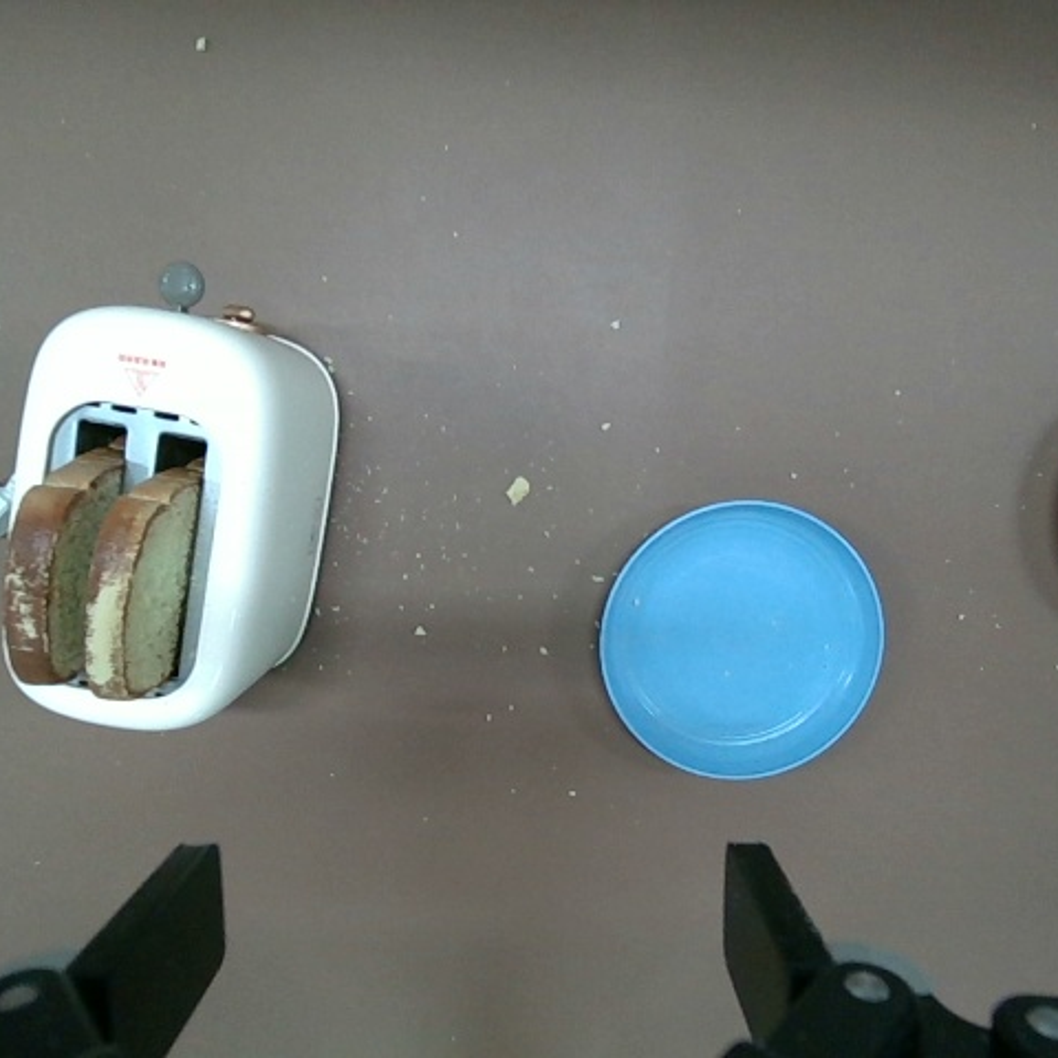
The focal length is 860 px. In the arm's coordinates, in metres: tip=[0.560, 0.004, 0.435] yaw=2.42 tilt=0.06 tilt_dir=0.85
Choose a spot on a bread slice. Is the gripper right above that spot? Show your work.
Bread slice: at (65, 508)
Spot straight below the gripper: (515, 533)
Error right in the picture ≈ -0.200 m
Error up in the picture ≈ 0.046 m
Picture right, in the arm's axes = (cos(yaw), sin(yaw)) = (cos(2.42), sin(2.42)) = (-0.751, 0.661)
Picture up, in the arm's axes = (-sin(yaw), cos(yaw)) = (-0.661, -0.751)
Move = error right × picture right + error up × picture up = -0.200 × (-0.751, 0.661) + 0.046 × (-0.661, -0.751) = (0.120, -0.167) m
Goal = tip + move = (0.560, 0.004) + (0.120, -0.167) = (0.680, -0.163) m
Distance to move = √(0.120² + (-0.167)²) = 0.206 m
Lined up (within 0.02 m)? 0.206 ≥ 0.02, so no
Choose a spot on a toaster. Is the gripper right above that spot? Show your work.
Toaster: at (221, 395)
Spot straight below the gripper: (515, 533)
Error right in the picture ≈ -0.143 m
Error up in the picture ≈ 0.096 m
Picture right, in the arm's axes = (cos(yaw), sin(yaw)) = (cos(2.42), sin(2.42)) = (-0.751, 0.661)
Picture up, in the arm's axes = (-sin(yaw), cos(yaw)) = (-0.661, -0.751)
Move = error right × picture right + error up × picture up = -0.143 × (-0.751, 0.661) + 0.096 × (-0.661, -0.751) = (0.044, -0.167) m
Goal = tip + move = (0.560, 0.004) + (0.044, -0.167) = (0.604, -0.163) m
Distance to move = √(0.044² + (-0.167)²) = 0.173 m
Lined up (within 0.02 m)? 0.173 ≥ 0.02, so no
